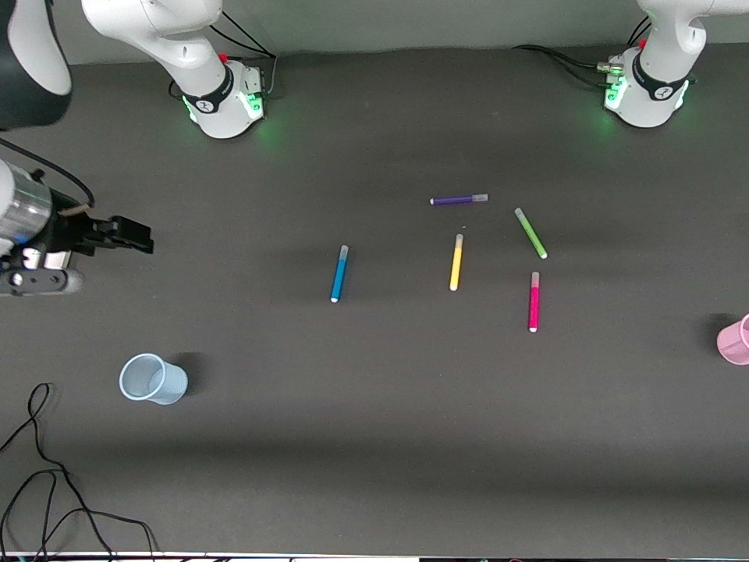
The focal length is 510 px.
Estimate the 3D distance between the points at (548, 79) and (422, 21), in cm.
34.6
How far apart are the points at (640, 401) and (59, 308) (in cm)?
125.5
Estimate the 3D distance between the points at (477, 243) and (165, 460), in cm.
77.8
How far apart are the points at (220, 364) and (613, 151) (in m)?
1.007
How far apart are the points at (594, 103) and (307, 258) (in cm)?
79.3
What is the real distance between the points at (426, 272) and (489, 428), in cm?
35.5
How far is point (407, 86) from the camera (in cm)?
128.9
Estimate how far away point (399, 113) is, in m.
1.262
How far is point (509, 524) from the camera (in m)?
0.940
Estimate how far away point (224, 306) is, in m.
1.111
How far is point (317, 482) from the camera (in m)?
0.983
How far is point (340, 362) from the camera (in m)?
1.059
